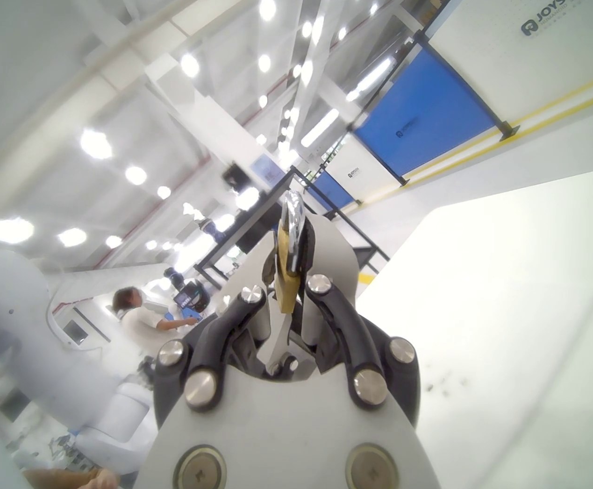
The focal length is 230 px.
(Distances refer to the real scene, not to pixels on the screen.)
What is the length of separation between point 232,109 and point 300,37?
1597mm

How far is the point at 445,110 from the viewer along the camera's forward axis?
2070 mm

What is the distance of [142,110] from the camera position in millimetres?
2447

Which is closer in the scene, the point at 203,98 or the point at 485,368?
the point at 485,368

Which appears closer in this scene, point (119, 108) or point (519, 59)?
point (519, 59)

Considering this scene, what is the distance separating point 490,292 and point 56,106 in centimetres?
299.1

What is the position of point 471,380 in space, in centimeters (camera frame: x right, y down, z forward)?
(20.9, 16.3, 26.0)

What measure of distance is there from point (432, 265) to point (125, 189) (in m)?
3.94

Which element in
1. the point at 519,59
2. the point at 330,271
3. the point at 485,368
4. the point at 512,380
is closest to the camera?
the point at 330,271

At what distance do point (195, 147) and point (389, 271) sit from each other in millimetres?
4001

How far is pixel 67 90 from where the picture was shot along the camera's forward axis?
1.71 metres

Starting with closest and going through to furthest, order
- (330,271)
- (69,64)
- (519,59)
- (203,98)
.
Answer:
(330,271) → (519,59) → (69,64) → (203,98)

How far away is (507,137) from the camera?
175.9 centimetres

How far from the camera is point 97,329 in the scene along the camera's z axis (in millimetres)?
2297

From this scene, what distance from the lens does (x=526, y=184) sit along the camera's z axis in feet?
4.18

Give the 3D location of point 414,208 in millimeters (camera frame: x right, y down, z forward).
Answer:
(1284, -389, 2415)

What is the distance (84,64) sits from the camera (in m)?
1.74

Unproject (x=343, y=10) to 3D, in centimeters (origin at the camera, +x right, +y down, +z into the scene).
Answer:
(71.8, -354.0, 307.8)

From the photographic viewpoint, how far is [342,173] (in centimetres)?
394.8

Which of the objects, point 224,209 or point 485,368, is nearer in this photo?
point 485,368

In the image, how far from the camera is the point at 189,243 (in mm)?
4751

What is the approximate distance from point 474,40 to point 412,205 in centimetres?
149.0

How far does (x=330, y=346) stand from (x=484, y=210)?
1.805ft
